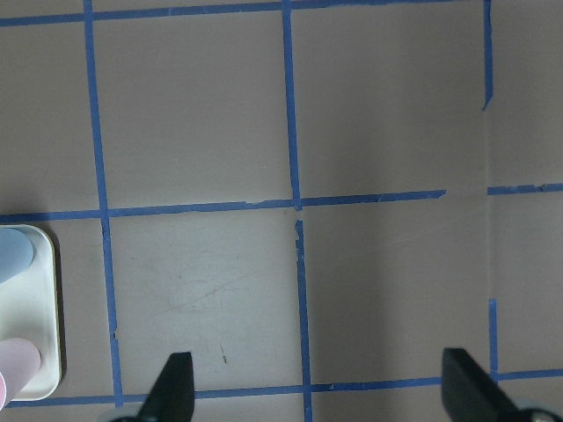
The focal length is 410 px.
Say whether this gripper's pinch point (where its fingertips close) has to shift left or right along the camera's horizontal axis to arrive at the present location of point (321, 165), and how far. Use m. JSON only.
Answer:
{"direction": "right", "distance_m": 0.033}

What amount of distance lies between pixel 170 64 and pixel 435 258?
40.8cm

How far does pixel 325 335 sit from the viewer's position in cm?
51.9

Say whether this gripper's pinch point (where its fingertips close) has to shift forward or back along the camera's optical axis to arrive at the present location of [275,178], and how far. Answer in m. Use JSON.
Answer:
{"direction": "forward", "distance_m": 0.345}

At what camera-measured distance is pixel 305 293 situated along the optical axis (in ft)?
1.69

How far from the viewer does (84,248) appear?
1.668ft

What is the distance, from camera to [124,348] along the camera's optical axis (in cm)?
51.7

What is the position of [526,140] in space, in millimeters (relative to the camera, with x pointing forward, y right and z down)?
(506, 300, -87)

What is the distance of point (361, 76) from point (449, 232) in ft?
0.74

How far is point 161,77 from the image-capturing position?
1.626 feet

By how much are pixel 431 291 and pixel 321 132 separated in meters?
0.24

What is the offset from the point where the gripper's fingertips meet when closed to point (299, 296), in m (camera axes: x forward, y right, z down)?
(0.355, 0.006, 0.051)

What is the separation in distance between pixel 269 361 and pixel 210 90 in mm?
349

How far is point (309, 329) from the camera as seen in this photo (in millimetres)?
518

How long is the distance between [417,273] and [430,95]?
8.78 inches

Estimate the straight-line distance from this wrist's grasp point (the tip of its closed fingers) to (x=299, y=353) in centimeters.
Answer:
38.1

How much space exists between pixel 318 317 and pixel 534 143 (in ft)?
1.14

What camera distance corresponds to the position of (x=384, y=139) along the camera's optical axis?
504 millimetres

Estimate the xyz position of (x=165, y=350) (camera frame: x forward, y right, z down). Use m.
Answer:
(0.518, -0.152, 0.179)

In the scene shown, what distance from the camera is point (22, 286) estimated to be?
0.51 meters

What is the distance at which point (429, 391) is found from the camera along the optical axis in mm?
525

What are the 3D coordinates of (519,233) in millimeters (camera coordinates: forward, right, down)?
(513, 296, 29)
